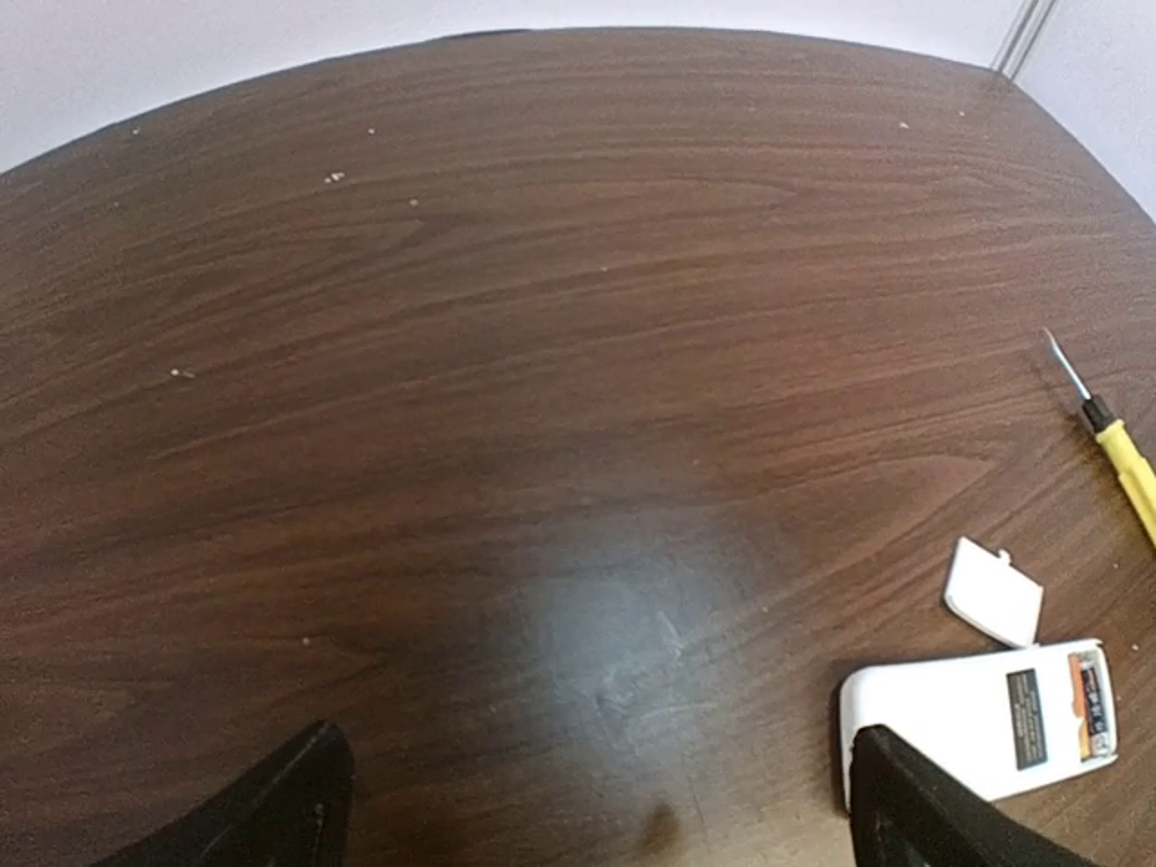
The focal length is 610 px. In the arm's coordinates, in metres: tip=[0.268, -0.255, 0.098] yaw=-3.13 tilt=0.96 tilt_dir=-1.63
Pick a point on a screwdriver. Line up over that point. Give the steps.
Screwdriver: pixel (1113, 441)
Going straight down, the gripper lands at: (571, 770)
Offset right in the picture ≈ 0.280 m
Offset up in the picture ≈ 0.127 m
Picture right, in the arm's axes = (cos(yaw), sin(yaw)) = (cos(-3.13), sin(-3.13)) = (-1.000, -0.012)
Picture up, in the arm's axes = (-sin(yaw), cos(yaw)) = (0.012, -1.000)
Move = offset right * picture right + offset up * picture up = 0.280 * (-1.000, -0.012) + 0.127 * (0.012, -1.000) = (-0.278, -0.130) m
Goal = tip + move = (0.268, -0.255) + (-0.278, -0.130) = (-0.010, -0.385) m
Distance to move = sqrt((-0.278)^2 + (-0.130)^2) = 0.307 m
Lined up to begin with (within 0.02 m)? 0.307 >= 0.02, so no
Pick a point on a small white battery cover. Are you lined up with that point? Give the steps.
Small white battery cover: pixel (988, 595)
Going straight down, the gripper lands at: (571, 770)
Offset right in the picture ≈ 0.166 m
Offset up in the picture ≈ 0.054 m
Picture right, in the arm's axes = (cos(yaw), sin(yaw)) = (cos(-3.13), sin(-3.13)) = (-1.000, -0.012)
Picture up, in the arm's axes = (-sin(yaw), cos(yaw)) = (0.012, -1.000)
Move = offset right * picture right + offset up * picture up = 0.166 * (-1.000, -0.012) + 0.054 * (0.012, -1.000) = (-0.165, -0.056) m
Goal = tip + move = (0.268, -0.255) + (-0.165, -0.056) = (0.103, -0.311) m
Distance to move = sqrt((-0.165)^2 + (-0.056)^2) = 0.174 m
Lined up (within 0.02 m)? 0.174 >= 0.02, so no
